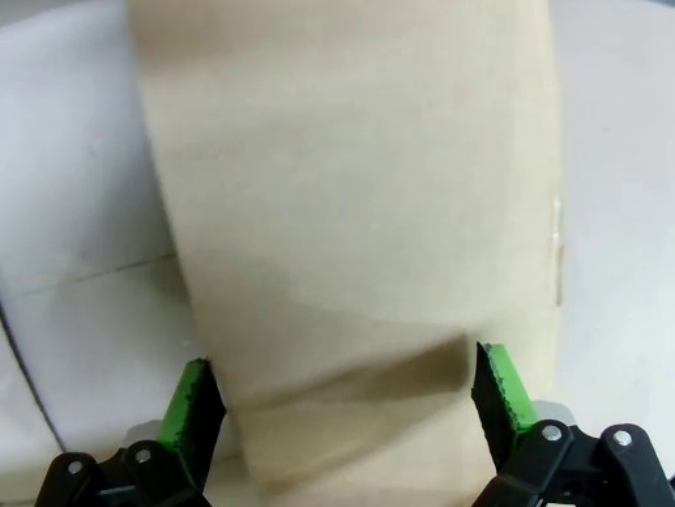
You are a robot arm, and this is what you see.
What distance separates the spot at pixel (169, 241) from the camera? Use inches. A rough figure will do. 8 in
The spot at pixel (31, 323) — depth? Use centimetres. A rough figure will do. 19 cm
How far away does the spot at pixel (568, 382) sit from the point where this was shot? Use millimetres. 338 mm
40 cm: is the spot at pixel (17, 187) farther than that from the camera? No
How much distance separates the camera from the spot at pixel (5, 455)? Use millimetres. 203 mm
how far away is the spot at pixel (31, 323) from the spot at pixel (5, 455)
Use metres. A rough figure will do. 0.09 m
